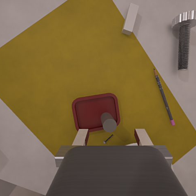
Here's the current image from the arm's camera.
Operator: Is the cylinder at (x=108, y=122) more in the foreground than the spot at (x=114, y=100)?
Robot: Yes
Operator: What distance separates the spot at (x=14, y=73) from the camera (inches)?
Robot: 9.4 in
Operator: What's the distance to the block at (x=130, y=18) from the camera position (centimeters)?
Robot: 22.5 cm
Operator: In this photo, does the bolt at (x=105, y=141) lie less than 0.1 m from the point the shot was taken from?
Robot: No
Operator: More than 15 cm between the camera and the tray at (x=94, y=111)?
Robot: Yes
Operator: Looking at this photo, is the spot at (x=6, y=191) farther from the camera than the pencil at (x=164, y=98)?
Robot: Yes
